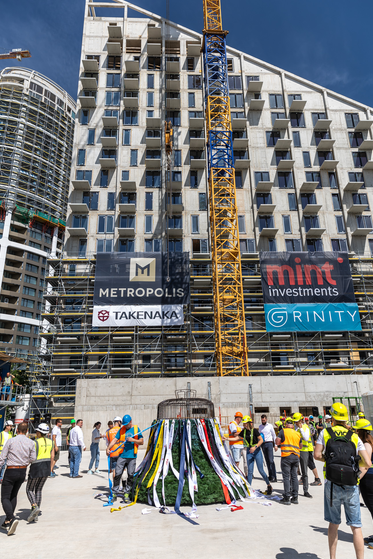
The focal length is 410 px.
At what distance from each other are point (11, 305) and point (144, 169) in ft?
137

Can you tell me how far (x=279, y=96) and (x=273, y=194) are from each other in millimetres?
12869

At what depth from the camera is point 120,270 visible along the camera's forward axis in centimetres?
3742

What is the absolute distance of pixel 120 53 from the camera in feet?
156

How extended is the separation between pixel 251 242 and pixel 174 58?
79.9 feet

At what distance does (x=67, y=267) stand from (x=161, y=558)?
36.5 meters

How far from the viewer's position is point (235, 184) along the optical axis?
42.7 m

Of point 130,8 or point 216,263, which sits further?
point 130,8

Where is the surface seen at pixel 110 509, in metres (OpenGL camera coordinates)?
(-1.66, -5.04, -8.84)

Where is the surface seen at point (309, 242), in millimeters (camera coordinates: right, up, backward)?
(12903, 3843, -42674)

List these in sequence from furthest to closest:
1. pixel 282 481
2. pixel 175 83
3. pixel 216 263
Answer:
pixel 175 83 > pixel 216 263 > pixel 282 481

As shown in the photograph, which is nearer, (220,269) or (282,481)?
(282,481)

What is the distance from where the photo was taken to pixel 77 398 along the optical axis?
29.4 metres

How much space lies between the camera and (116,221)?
41.6m

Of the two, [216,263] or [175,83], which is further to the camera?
[175,83]

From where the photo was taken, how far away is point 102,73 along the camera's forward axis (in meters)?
47.0

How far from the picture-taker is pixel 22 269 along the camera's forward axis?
75.3 metres

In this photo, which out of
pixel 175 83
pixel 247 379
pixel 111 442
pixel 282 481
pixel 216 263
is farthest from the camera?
pixel 175 83

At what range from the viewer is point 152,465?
9.71m

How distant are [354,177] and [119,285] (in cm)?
2884

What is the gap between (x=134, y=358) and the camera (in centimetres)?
3650

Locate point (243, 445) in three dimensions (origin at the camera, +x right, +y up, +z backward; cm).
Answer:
(158, -459, -1119)

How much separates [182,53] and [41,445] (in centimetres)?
4989
